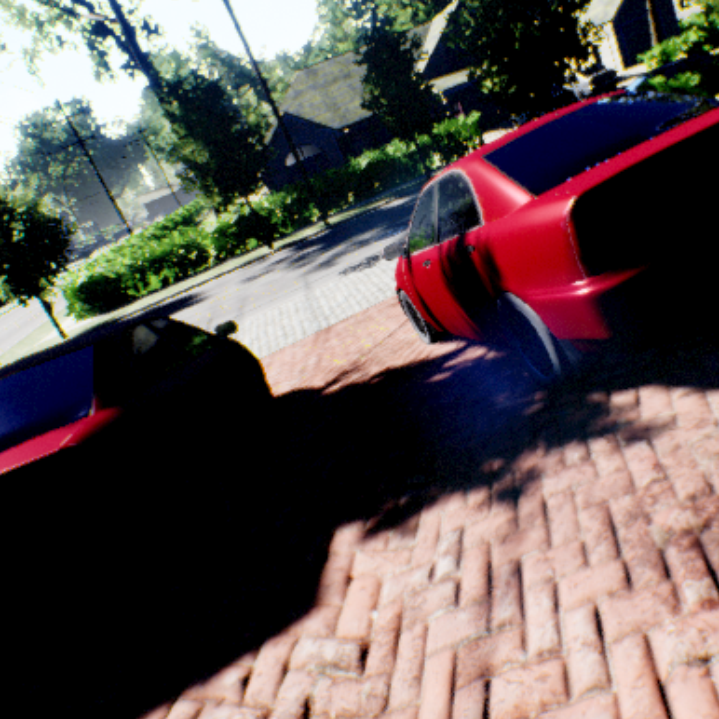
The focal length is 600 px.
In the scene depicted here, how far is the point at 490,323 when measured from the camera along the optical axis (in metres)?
4.16

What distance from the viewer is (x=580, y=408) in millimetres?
3231

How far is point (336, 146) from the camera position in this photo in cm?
3409

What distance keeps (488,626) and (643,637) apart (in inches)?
23.0

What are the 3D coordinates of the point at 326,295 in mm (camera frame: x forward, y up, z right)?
(13741, 1549, -668)

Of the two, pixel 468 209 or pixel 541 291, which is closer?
pixel 541 291

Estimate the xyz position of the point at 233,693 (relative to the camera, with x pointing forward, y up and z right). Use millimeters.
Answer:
(2749, -1321, -475)

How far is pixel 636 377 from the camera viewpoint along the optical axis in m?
3.22

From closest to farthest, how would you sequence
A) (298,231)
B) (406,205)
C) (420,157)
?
(406,205)
(420,157)
(298,231)

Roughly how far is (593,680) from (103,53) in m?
32.2

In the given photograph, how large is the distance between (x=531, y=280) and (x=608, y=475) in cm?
109

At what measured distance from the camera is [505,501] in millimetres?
2873

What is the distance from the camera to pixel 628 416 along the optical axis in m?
2.89

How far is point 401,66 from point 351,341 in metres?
16.3

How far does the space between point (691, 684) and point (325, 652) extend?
1.48 m

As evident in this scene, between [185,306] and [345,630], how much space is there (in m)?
18.7

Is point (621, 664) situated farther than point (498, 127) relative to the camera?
No

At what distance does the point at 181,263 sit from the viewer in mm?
25947

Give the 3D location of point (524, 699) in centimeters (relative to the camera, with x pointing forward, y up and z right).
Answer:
(192, -101, 52)

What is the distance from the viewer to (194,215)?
220 feet

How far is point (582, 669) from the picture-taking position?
6.16ft

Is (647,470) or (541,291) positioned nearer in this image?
(647,470)

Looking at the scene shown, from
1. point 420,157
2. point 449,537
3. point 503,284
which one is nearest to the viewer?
point 449,537
